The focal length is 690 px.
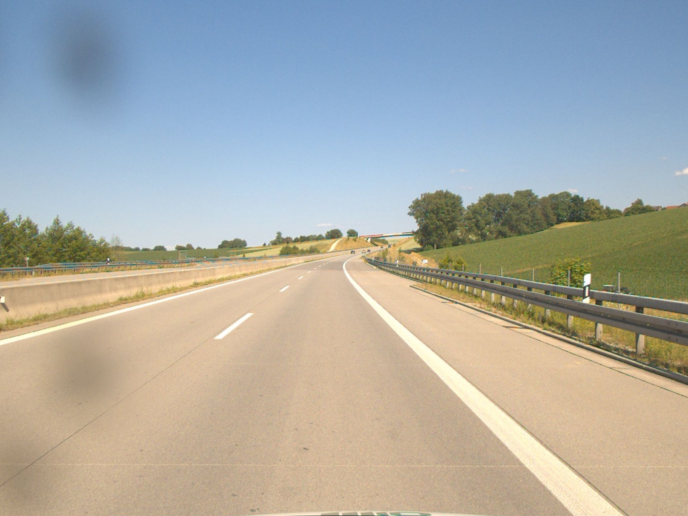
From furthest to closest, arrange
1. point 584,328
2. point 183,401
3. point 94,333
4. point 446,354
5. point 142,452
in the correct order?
point 584,328, point 94,333, point 446,354, point 183,401, point 142,452

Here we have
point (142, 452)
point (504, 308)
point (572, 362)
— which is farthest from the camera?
point (504, 308)

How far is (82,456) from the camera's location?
17.3 ft

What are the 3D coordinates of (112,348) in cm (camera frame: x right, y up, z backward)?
(-383, -142, -1145)

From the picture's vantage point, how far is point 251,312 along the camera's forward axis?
1872 cm

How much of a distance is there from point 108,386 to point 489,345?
22.3 feet

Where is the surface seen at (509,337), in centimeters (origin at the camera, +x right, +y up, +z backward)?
(325, -150, -1366)

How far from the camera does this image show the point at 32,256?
6024 cm

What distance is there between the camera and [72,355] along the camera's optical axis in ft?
34.7

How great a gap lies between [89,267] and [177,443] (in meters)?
58.7

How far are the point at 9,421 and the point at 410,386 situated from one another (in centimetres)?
433

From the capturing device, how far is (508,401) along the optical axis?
7495 mm

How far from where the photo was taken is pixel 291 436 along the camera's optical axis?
5.92 meters

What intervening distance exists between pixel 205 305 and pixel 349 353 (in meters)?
11.0

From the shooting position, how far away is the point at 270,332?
46.7ft

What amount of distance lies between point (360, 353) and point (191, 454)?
19.2 feet

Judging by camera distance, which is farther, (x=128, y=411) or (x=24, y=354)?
(x=24, y=354)

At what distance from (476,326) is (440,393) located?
26.9 ft

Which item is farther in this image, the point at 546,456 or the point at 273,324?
the point at 273,324

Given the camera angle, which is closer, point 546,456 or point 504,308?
point 546,456

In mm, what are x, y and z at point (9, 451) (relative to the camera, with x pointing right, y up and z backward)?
(-2624, -1447, -5430)

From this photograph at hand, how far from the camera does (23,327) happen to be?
14572 millimetres

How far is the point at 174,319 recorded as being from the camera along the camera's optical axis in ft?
54.3
